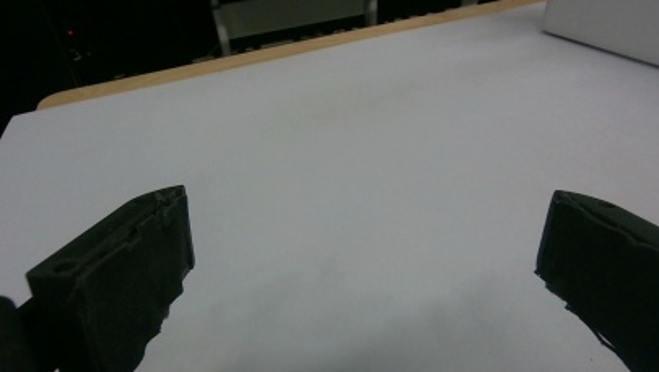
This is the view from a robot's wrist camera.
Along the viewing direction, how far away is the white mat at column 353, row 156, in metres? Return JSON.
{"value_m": 0.259}
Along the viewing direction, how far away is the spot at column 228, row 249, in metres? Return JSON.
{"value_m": 0.199}
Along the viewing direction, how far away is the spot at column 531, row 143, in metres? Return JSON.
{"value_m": 0.258}
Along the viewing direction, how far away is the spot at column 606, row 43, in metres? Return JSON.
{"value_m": 0.368}
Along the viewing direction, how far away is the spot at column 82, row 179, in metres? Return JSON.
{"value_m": 0.256}
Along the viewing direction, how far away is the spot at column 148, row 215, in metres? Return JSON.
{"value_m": 0.074}
